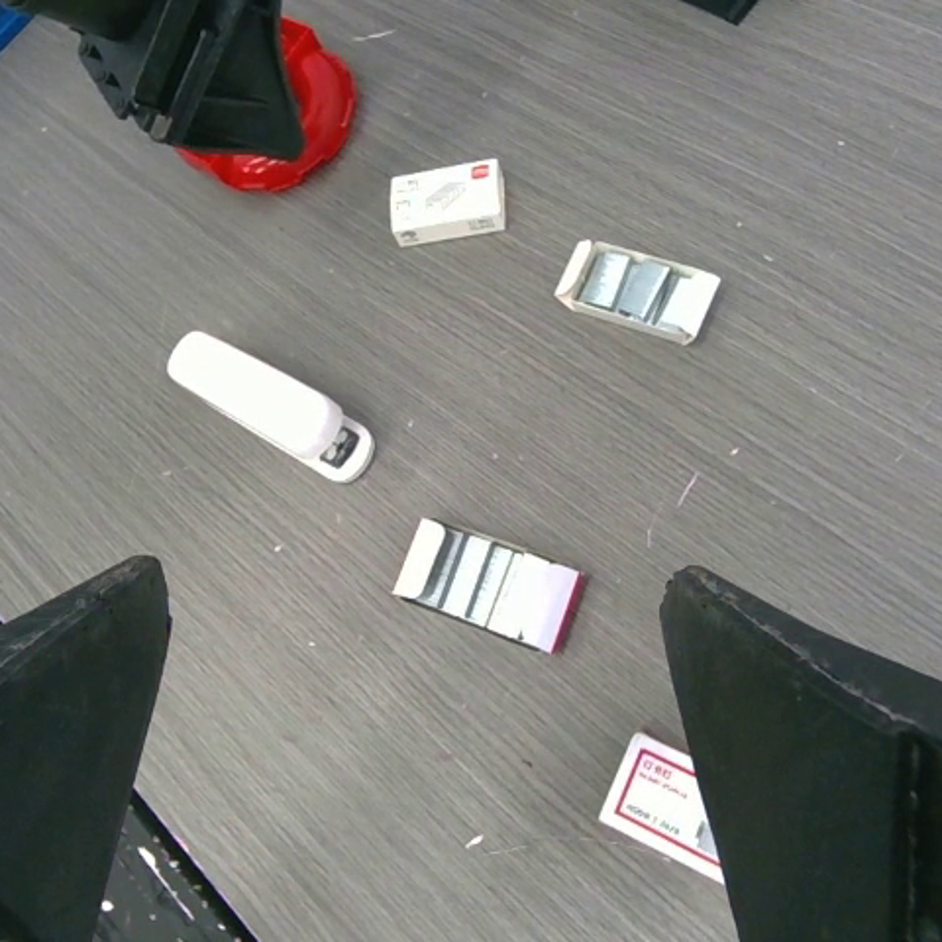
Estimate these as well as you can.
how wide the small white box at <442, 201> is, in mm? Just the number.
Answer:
35
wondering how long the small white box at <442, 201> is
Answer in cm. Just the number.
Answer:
5.5
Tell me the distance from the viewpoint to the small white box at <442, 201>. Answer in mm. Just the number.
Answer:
411
